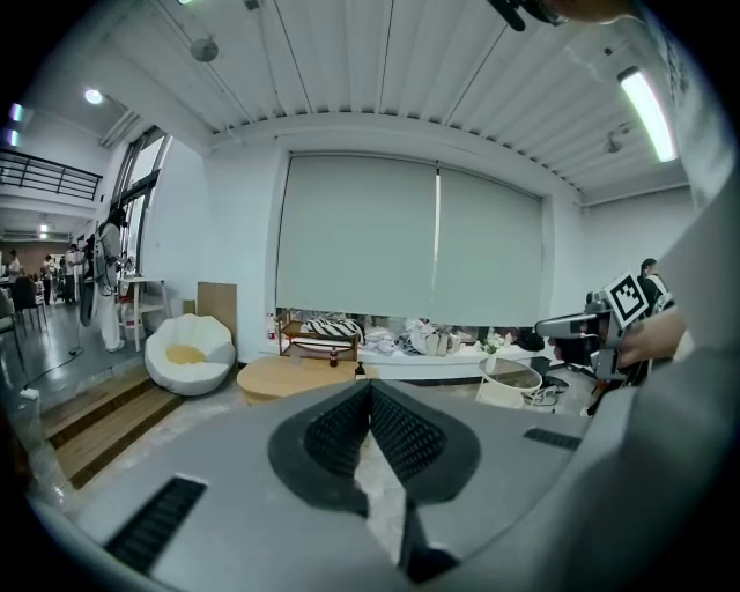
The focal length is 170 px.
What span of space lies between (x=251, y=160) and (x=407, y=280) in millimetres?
2229

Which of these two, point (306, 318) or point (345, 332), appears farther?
point (306, 318)

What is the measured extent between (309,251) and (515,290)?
2.578 m

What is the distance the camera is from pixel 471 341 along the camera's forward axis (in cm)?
207.6

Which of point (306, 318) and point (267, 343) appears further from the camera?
point (306, 318)

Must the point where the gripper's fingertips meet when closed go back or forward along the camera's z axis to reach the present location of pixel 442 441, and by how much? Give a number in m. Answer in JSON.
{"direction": "back", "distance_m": 0.056}

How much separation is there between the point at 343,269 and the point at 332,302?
1.208 ft

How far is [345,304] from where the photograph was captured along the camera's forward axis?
185.9 centimetres

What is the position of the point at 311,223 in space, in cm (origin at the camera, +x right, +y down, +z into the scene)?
(-61.7, -77.2, 175.6)

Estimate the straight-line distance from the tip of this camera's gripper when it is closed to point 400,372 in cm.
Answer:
186.0

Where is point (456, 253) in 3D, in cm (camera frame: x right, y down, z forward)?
(98.0, -47.0, 182.7)

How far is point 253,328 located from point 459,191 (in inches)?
109.54

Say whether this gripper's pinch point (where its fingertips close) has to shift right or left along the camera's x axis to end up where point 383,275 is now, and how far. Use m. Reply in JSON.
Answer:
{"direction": "right", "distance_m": 0.142}

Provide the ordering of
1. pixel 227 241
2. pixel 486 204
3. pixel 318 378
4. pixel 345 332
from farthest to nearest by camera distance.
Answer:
pixel 486 204, pixel 227 241, pixel 345 332, pixel 318 378

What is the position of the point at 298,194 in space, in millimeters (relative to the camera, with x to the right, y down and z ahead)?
(-779, -1121, 1715)

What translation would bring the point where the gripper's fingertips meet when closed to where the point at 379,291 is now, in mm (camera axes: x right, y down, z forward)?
(106, -90, 1744)

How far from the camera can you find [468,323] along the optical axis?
1928 mm

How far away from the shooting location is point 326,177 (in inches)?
66.79

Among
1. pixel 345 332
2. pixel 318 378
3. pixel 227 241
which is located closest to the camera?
pixel 318 378

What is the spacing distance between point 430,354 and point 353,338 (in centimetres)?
89.3

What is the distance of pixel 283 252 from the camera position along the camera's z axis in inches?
70.27

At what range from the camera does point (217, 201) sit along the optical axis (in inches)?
58.31

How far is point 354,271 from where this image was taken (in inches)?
71.72

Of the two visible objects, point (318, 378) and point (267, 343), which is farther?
point (267, 343)

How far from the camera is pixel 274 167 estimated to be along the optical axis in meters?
1.473

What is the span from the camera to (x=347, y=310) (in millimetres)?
1868

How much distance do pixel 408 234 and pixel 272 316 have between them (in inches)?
66.97
